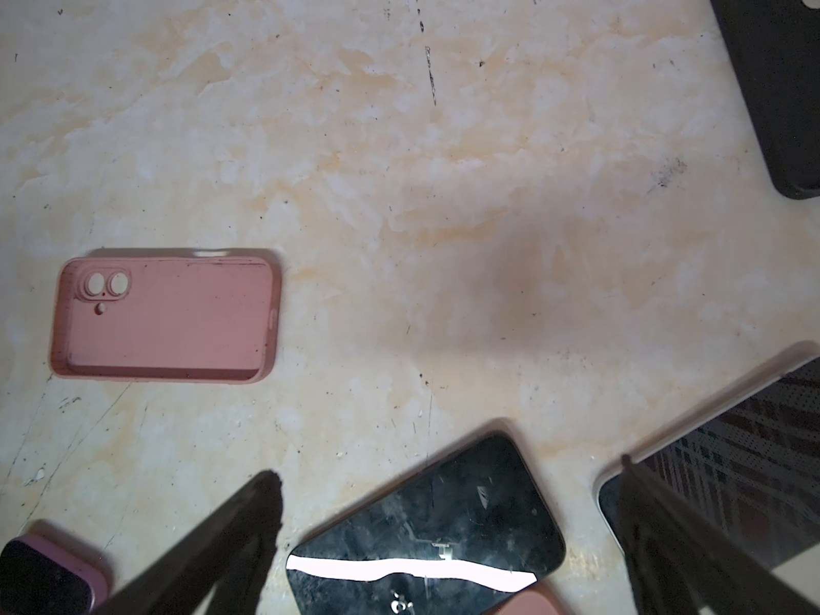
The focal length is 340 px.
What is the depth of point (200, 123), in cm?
24.3
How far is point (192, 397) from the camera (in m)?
0.217
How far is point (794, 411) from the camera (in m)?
0.178
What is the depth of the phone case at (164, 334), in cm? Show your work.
Actual size: about 7.6 cm
Edge pixels: (163, 380), (166, 257)
Size in the image = sqrt((166 - 163)^2 + (380 - 257)^2) = 123 px
Distance from the camera = focal length * actual size / size in the image = 340 * 7.6 / 123 = 21.0 cm
